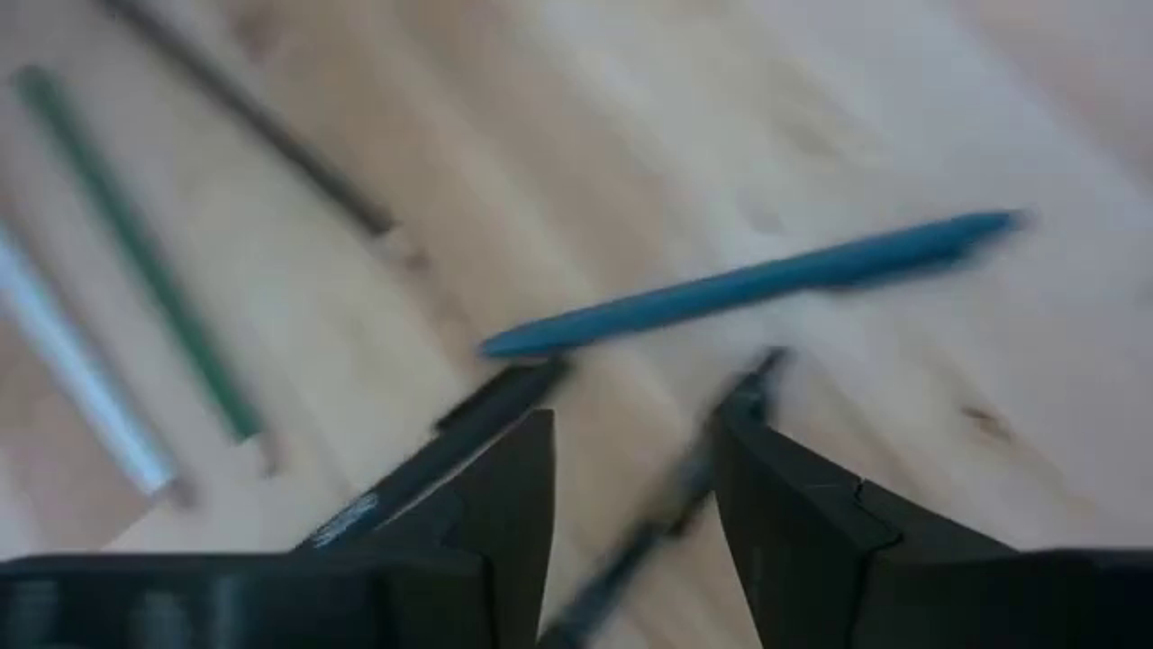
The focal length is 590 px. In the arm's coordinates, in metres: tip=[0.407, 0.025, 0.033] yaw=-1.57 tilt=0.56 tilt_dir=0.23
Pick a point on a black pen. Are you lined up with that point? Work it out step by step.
Black pen: pixel (658, 514)
Where the gripper would land: (644, 427)
Offset right in the image ≈ 0.003 m
Offset up in the image ≈ -0.022 m
Image right, in the arm's axes = (cos(yaw), sin(yaw)) = (cos(-1.57), sin(-1.57)) = (0.001, -1.000)
Image up, in the arm's axes = (-sin(yaw), cos(yaw)) = (1.000, 0.001)
Move = offset right × image right + offset up × image up = 0.003 × (0.001, -1.000) + (-0.022) × (1.000, 0.001) = (-0.022, -0.003) m
New position = tip + move = (0.407, 0.025) + (-0.022, -0.003) = (0.385, 0.022) m
Distance to move = √((-0.022)² + (-0.003)²) = 0.022 m
Lined up (within 0.02 m)? 0.022 ≥ 0.02, so no
